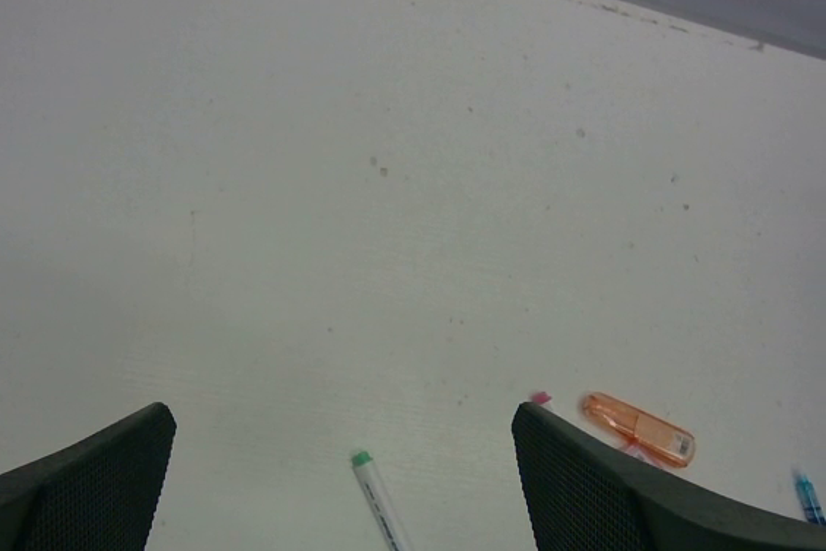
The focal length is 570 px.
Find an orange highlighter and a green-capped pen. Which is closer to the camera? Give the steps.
Orange highlighter: pixel (636, 428), depth ≈ 39.8 cm
Green-capped pen: pixel (398, 545), depth ≈ 35.1 cm
Depths: 35.1 < 39.8
Closer to the camera: green-capped pen
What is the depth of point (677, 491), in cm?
8.8
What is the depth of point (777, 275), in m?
0.475
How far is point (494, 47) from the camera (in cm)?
48.2
